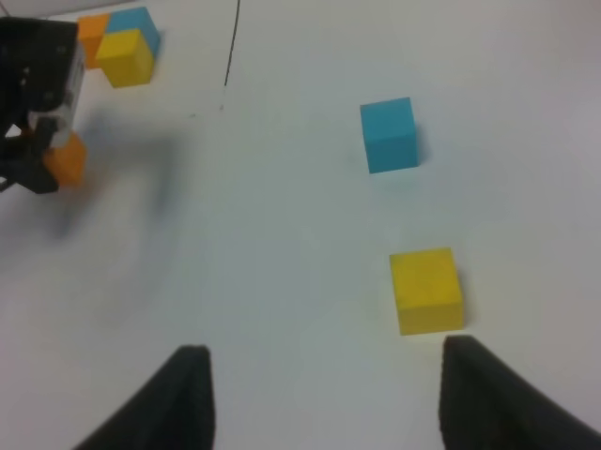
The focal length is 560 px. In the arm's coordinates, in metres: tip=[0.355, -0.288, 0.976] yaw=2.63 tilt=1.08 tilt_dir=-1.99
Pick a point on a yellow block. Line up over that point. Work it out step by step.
Yellow block: pixel (424, 276)
Where the gripper would land: below the picture
Offset right in the picture ≈ 0.042 m
Offset up in the picture ≈ 0.151 m
Picture right, in the arm's axes = (cos(yaw), sin(yaw)) = (cos(2.63), sin(2.63)) = (-0.872, 0.490)
Picture up, in the arm's axes = (-sin(yaw), cos(yaw)) = (-0.490, -0.872)
Move = offset right * picture right + offset up * picture up = 0.042 * (-0.872, 0.490) + 0.151 * (-0.490, -0.872) = (-0.111, -0.111) m
Goal = tip + move = (0.355, -0.288) + (-0.111, -0.111) = (0.244, -0.399) m
Distance to move = sqrt((-0.111)^2 + (-0.111)^2) = 0.157 m
Lined up before the move (within 0.02 m)? 0.157 >= 0.02, so no
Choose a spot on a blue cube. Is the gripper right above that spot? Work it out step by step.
Blue cube: pixel (387, 121)
Where the gripper would land: below the picture
Offset right in the picture ≈ 0.033 m
Offset up in the picture ≈ 0.288 m
Picture right, in the arm's axes = (cos(yaw), sin(yaw)) = (cos(2.63), sin(2.63)) = (-0.872, 0.490)
Picture up, in the arm's axes = (-sin(yaw), cos(yaw)) = (-0.490, -0.872)
Move = offset right * picture right + offset up * picture up = 0.033 * (-0.872, 0.490) + 0.288 * (-0.490, -0.872) = (-0.170, -0.235) m
Goal = tip + move = (0.355, -0.288) + (-0.170, -0.235) = (0.185, -0.523) m
Distance to move = sqrt((-0.170)^2 + (-0.235)^2) = 0.290 m
Lined up (within 0.02 m)? 0.290 >= 0.02, so no
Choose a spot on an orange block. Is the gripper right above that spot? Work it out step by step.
Orange block: pixel (63, 161)
Where the gripper would land: below the picture
Offset right in the picture ≈ -0.199 m
Offset up in the picture ≈ 0.243 m
Picture right, in the arm's axes = (cos(yaw), sin(yaw)) = (cos(2.63), sin(2.63)) = (-0.872, 0.490)
Picture up, in the arm's axes = (-sin(yaw), cos(yaw)) = (-0.490, -0.872)
Move = offset right * picture right + offset up * picture up = -0.199 * (-0.872, 0.490) + 0.243 * (-0.490, -0.872) = (0.054, -0.309) m
Goal = tip + move = (0.355, -0.288) + (0.054, -0.309) = (0.409, -0.597) m
Distance to move = sqrt(0.054^2 + (-0.309)^2) = 0.314 m
Lined up (within 0.02 m)? 0.314 >= 0.02, so no
